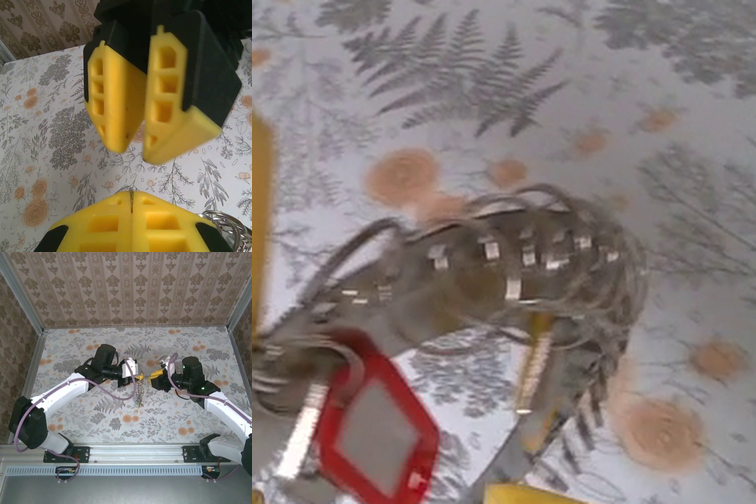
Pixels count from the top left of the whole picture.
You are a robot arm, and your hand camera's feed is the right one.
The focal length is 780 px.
* **the spot at (506, 188)/the spot at (440, 48) farther from lens:** The spot at (440, 48).
* **farther one between the spot at (458, 469) and the spot at (735, 206):** The spot at (735, 206).
* **Distance (the spot at (735, 206), the spot at (428, 13)):** 24.2 cm.
* **the spot at (313, 45) vs the spot at (262, 136) closest:** The spot at (262, 136).
* **sensor-to-spot at (428, 13) distance:** 50.0 cm.
* **the spot at (458, 469)–the spot at (506, 188) distance:** 14.7 cm.
